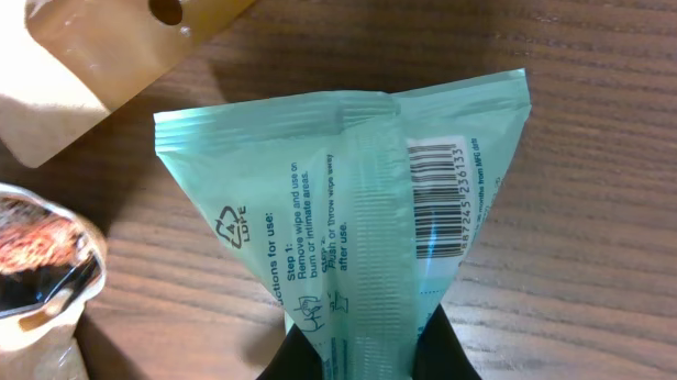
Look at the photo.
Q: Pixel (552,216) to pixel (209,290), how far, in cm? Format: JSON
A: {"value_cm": 12.0}
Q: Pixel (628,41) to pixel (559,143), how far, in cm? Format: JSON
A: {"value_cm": 3.2}
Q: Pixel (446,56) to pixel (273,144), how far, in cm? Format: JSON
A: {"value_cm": 6.0}
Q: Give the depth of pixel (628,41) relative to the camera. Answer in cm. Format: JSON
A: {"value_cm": 9.8}
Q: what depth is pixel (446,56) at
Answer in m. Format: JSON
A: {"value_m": 0.103}
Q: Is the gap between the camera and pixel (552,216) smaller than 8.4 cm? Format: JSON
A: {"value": false}
